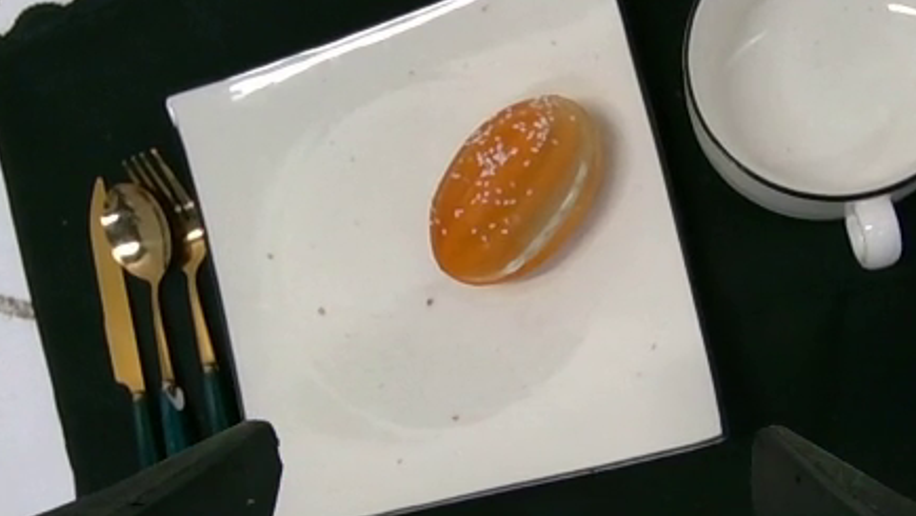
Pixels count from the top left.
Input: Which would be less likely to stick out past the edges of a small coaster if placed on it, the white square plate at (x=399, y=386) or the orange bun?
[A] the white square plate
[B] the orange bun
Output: [B]
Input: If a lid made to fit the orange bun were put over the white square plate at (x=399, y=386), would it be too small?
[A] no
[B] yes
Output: [B]
